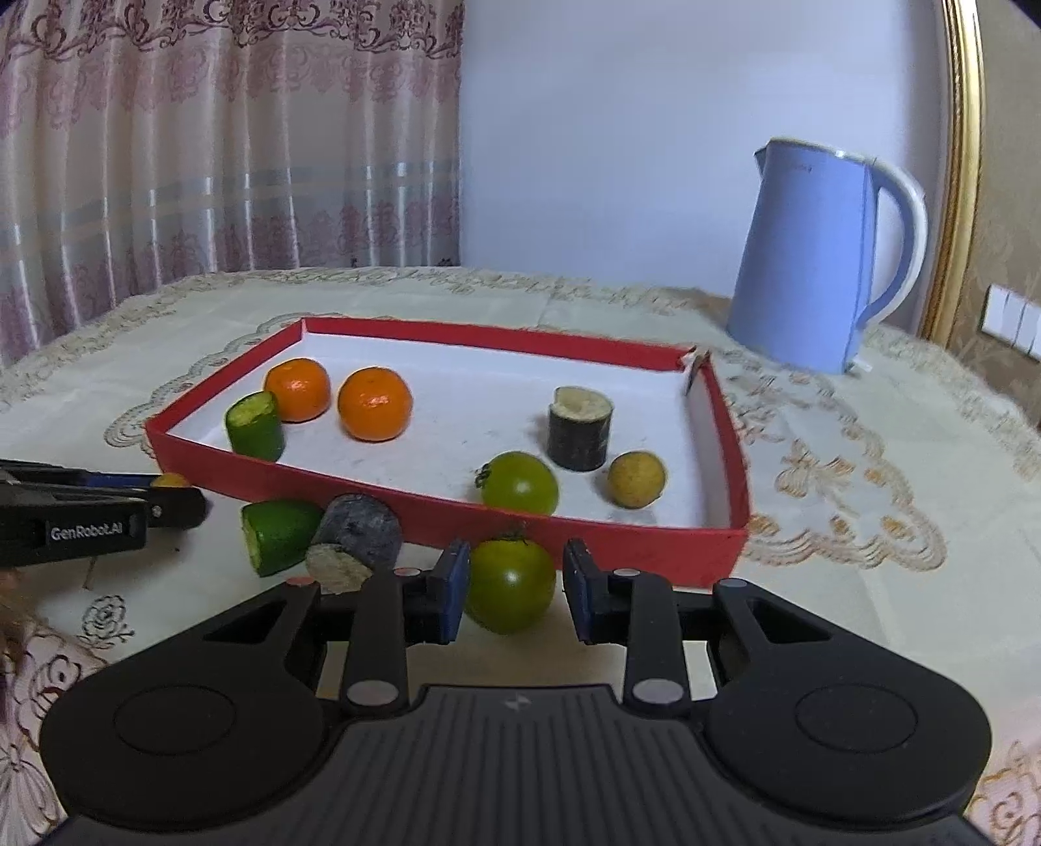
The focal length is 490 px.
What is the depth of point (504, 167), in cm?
119.6
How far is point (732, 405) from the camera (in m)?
0.346
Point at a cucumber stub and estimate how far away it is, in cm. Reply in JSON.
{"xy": [251, 421], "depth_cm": 23.5}
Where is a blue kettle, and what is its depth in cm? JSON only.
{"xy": [804, 306], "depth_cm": 41.0}
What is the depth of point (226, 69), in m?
0.667
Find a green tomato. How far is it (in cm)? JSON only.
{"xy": [514, 480], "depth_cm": 21.0}
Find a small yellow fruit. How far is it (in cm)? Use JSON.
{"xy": [637, 477], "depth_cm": 22.9}
